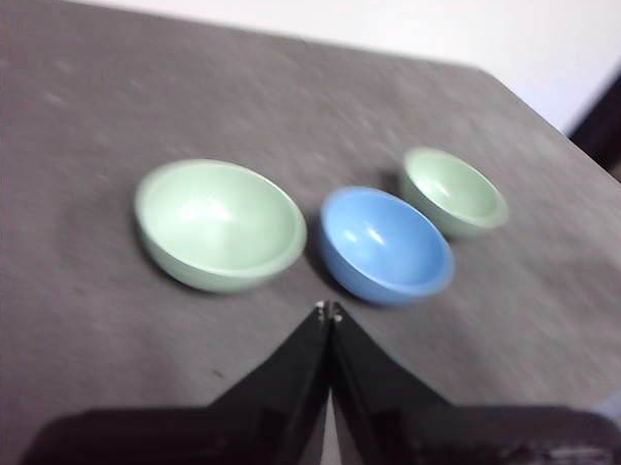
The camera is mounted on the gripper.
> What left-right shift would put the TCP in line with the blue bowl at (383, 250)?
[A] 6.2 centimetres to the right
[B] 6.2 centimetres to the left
A
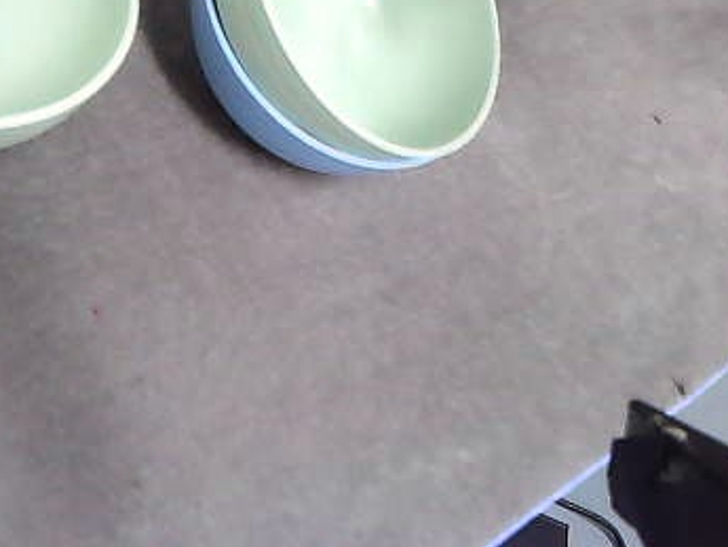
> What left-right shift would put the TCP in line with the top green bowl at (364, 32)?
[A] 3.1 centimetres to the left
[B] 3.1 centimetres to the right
B
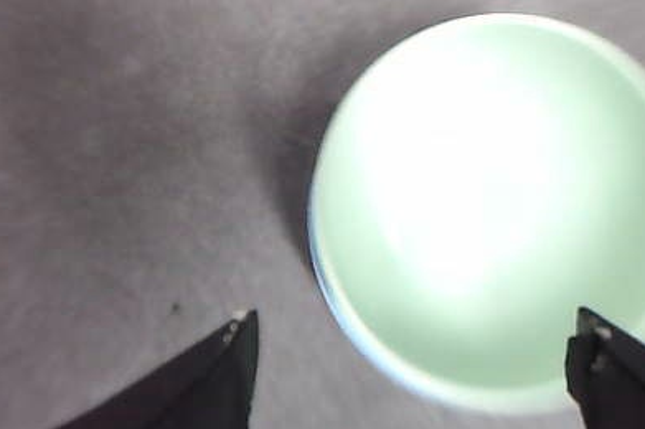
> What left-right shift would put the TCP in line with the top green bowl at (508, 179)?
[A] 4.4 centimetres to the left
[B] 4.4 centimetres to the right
B
